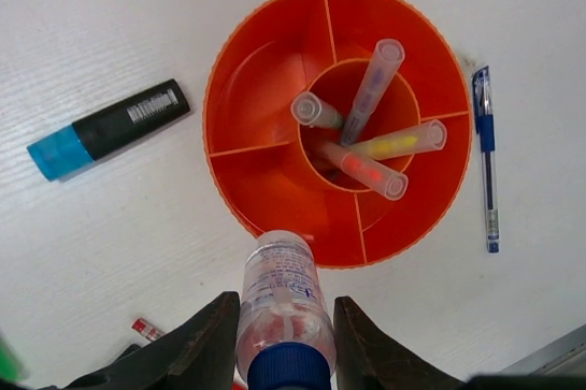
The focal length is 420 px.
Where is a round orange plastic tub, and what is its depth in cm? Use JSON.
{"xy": [309, 39], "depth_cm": 25.1}
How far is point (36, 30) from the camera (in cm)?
26.5
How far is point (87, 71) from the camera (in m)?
0.274
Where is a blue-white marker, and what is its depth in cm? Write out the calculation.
Pixel: (481, 78)
Endpoints: (479, 68), (496, 252)
Size in pixels = √((496 − 479)² + (252 − 68)²) = 185 px
Physical size ≈ 14.6 cm
Depth = focal length × physical size / size in pixels = 420 × 14.6 / 185 = 33.1 cm
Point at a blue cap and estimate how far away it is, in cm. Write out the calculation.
Pixel: (60, 154)
Endpoints: (38, 164), (80, 143)
Size in pixels = √((80 − 38)² + (164 − 143)²) = 47 px
Physical size ≈ 3.0 cm
Depth = focal length × physical size / size in pixels = 420 × 3.0 / 47 = 26.8 cm
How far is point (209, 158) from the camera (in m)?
0.209
